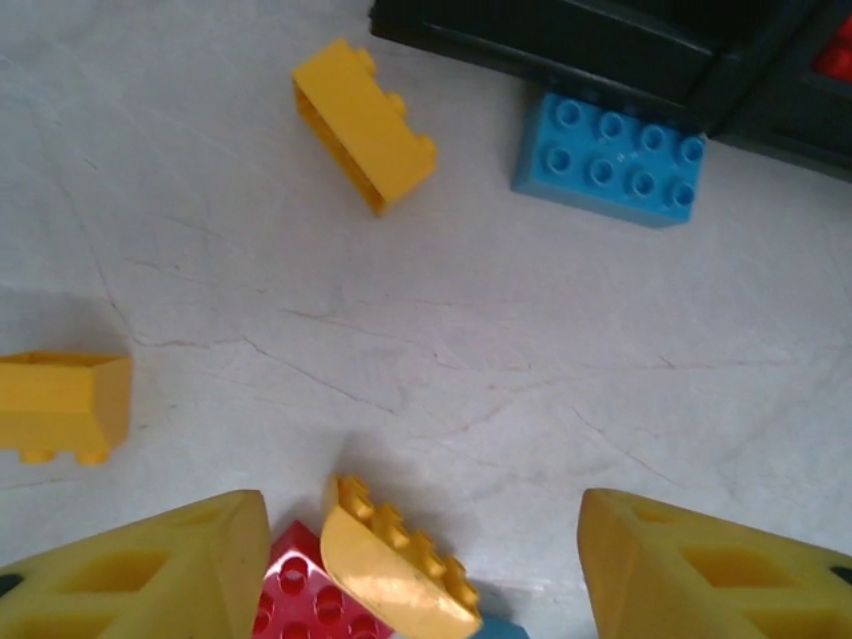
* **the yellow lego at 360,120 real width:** 48 mm.
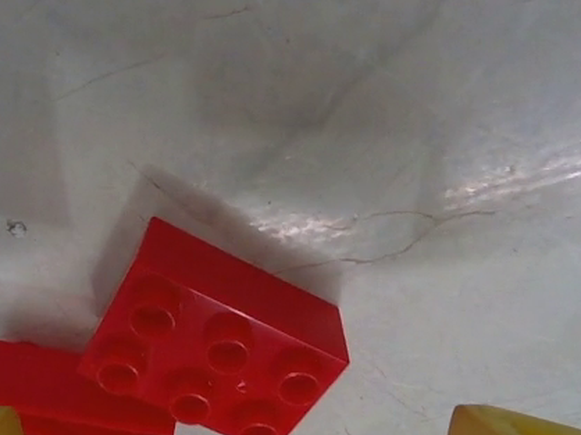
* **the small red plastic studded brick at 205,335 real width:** 46 mm.
